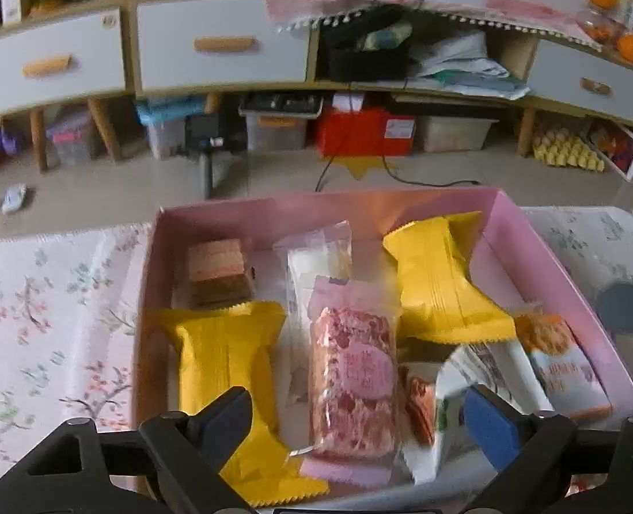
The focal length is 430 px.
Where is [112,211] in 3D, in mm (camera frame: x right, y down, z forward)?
(-440, -103, 847)

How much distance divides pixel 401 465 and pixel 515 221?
19.8cm

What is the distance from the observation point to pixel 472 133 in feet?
3.524

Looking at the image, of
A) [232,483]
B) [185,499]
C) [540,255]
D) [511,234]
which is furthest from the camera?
[511,234]

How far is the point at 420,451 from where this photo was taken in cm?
17.2

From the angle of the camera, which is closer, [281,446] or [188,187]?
[281,446]

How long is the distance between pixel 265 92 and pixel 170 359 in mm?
831

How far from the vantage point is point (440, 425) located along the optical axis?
168 millimetres

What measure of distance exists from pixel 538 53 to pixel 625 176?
616 mm

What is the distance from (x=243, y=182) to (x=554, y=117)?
3.320ft

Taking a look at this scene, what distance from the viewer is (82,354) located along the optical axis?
9.17 inches

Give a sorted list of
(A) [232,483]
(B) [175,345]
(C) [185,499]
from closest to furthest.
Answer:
1. (C) [185,499]
2. (A) [232,483]
3. (B) [175,345]

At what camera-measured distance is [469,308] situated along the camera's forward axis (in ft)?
0.692

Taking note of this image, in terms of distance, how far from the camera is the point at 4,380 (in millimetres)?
212

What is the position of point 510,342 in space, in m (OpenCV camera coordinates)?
(0.103, 0.045, 0.210)

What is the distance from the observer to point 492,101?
3.167ft

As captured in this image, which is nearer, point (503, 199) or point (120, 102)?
point (503, 199)

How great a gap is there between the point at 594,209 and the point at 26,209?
1069 mm

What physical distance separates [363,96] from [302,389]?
0.873 m

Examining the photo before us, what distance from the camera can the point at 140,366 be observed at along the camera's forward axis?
18.4 cm

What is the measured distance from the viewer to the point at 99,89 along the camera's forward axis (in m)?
0.798

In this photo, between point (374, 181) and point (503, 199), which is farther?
point (374, 181)

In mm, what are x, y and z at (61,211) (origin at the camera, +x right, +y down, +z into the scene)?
(-571, -110, 835)
